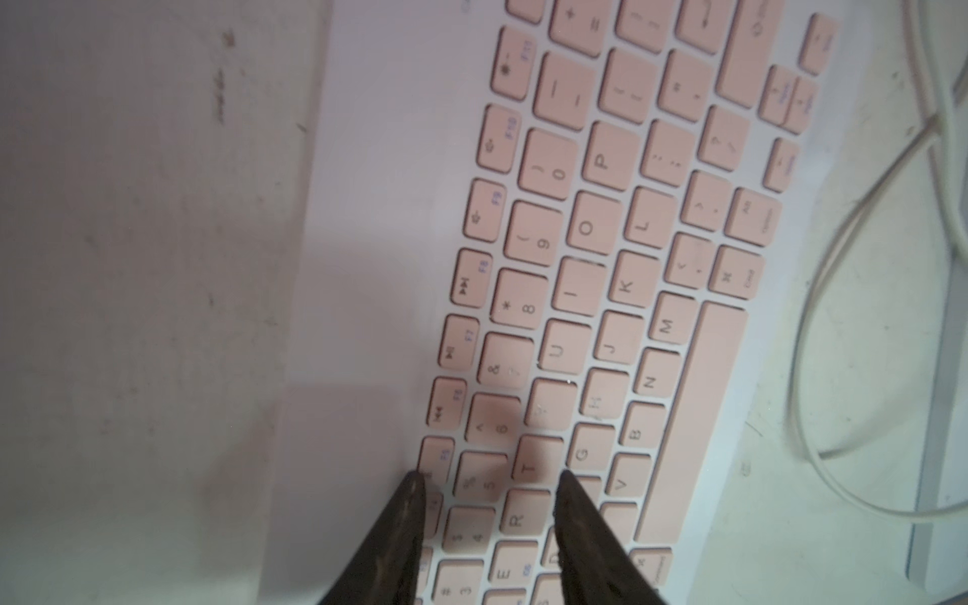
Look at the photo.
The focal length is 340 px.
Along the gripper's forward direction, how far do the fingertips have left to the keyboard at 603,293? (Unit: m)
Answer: 0.021 metres
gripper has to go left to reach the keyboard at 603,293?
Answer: No
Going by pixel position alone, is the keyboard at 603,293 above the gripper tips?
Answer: Yes
